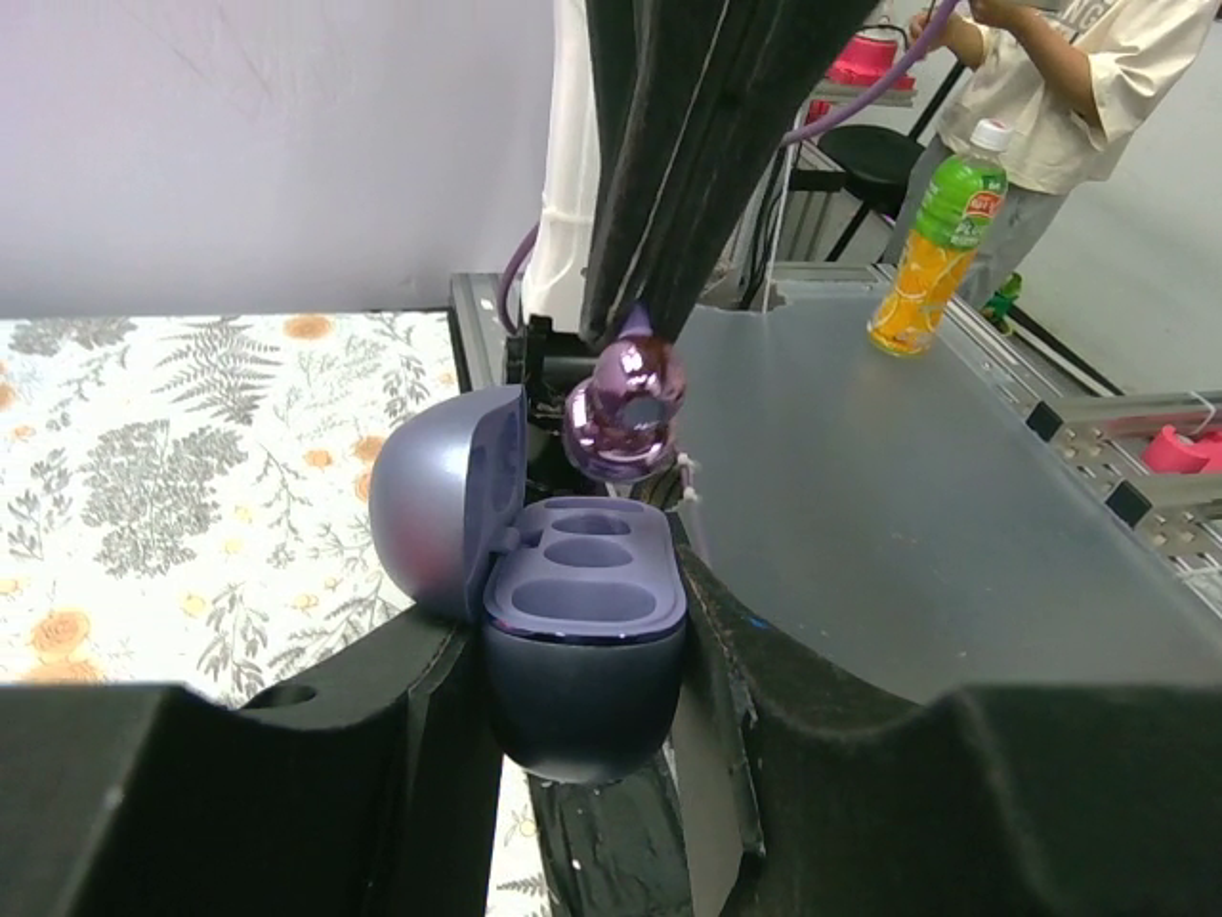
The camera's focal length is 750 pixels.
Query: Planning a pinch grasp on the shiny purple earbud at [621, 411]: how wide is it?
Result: 1.4 cm, roughly.
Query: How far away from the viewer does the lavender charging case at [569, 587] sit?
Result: I'd say 10.1 cm.
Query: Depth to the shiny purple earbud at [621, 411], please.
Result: 10.1 cm, roughly.
